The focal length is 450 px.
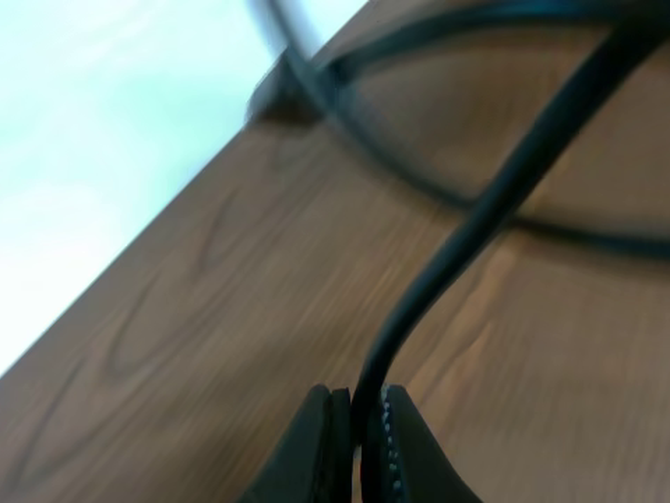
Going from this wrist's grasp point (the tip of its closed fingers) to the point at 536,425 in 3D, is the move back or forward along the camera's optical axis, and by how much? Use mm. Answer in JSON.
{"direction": "forward", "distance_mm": 146}

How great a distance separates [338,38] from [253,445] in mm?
527

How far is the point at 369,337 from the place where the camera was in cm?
30.9

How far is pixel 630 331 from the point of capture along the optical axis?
255 mm

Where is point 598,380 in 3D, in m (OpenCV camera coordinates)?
(0.147, 0.072, 0.245)

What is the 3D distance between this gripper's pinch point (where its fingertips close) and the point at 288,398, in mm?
216

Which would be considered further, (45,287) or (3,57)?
(45,287)

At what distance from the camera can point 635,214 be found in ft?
0.993

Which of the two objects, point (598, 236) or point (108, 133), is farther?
point (108, 133)

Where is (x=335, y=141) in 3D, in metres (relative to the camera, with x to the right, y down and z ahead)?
(0.001, -0.112, 0.466)

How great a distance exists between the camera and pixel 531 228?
32.3 centimetres

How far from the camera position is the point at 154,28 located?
42.8cm

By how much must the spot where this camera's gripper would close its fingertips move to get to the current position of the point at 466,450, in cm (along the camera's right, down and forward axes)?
(6.8, 7.5, 14.9)

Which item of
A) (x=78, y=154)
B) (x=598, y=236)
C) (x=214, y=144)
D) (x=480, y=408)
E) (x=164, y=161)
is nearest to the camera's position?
(x=480, y=408)

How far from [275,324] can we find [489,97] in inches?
11.77

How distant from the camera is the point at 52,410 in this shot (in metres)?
0.355

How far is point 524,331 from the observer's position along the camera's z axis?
0.905 feet

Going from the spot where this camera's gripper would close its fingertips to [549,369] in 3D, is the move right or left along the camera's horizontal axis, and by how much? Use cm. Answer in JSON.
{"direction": "right", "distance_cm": 12.1}

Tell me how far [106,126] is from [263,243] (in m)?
0.177

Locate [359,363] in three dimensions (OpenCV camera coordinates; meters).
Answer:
(0.016, 0.074, 0.298)

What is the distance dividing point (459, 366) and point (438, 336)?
25 millimetres

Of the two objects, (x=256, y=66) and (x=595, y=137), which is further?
(x=256, y=66)

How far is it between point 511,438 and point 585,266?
0.413 feet

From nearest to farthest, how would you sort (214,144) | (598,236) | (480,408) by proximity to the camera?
(480,408), (598,236), (214,144)

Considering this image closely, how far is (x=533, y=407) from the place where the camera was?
0.247 metres

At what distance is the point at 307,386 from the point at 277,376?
0.025m

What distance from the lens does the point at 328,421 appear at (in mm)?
80
